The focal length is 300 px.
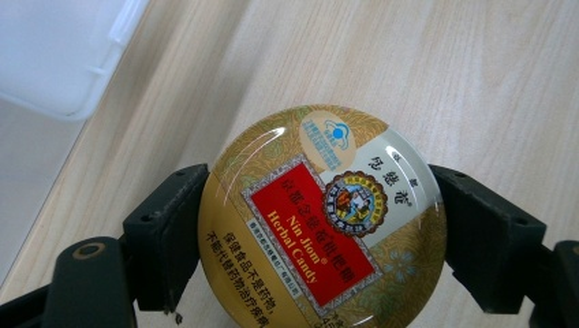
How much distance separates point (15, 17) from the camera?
68mm

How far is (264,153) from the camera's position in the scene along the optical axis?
0.262ft

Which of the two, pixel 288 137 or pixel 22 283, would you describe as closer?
pixel 288 137

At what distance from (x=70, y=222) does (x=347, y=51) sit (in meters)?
0.14

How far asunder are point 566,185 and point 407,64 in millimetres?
87

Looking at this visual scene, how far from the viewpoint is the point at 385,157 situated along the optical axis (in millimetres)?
79

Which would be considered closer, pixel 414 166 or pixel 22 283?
pixel 414 166

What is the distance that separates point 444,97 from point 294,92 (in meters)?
0.07

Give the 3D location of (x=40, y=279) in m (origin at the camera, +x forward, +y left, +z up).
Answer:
(0.123, 0.104, -0.048)

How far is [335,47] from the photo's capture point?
13.8 cm

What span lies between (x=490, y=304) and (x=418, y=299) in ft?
0.05

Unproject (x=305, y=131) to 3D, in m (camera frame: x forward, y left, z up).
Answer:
(0.080, -0.004, 0.009)

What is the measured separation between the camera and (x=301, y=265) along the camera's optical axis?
0.08 metres

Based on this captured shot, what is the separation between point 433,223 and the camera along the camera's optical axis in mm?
79

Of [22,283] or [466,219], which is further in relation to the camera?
[22,283]

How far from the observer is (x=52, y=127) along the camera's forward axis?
132 mm

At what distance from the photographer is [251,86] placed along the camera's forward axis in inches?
5.32
